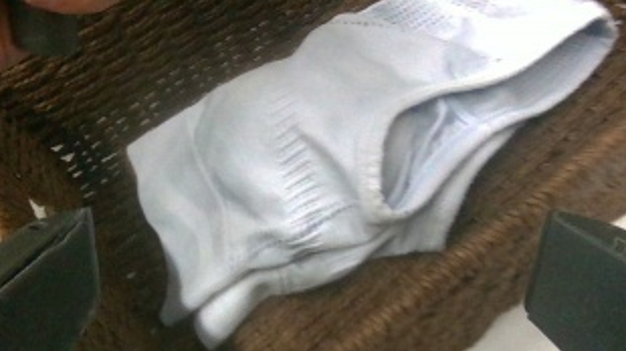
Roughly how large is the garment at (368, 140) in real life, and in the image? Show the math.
Real span: about 29.7 cm
Edge pixels: (156, 233), (617, 33)
Apparent span = sqrt((617 - 156)^2 + (233 - 33)^2) = 503 px
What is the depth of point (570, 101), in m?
0.265
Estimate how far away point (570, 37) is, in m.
0.247
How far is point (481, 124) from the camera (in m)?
0.232
